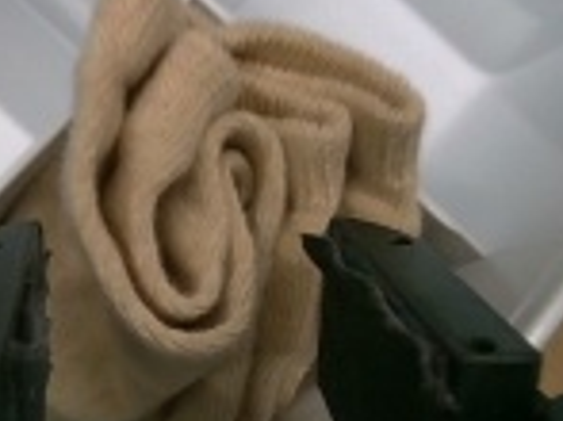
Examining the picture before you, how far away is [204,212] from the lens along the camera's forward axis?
0.338 ft

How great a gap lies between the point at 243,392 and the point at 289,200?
2.7 centimetres

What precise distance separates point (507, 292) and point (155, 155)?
51mm

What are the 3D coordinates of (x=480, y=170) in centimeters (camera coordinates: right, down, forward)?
(3.7, -0.8, 17.0)

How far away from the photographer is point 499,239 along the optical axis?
135 mm

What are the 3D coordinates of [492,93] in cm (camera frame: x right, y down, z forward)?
(4.4, -2.5, 19.6)

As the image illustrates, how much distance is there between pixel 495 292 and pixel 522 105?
0.236 feet

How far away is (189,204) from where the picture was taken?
103mm

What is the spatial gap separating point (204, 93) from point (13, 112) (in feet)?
0.258

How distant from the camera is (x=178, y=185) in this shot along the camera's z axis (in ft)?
0.341

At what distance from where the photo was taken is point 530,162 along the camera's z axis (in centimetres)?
15.2

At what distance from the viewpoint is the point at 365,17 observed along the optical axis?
194mm

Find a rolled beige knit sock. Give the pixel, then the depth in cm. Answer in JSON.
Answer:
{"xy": [216, 220], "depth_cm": 10.3}

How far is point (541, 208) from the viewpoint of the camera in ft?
0.434

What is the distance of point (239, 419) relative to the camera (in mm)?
116
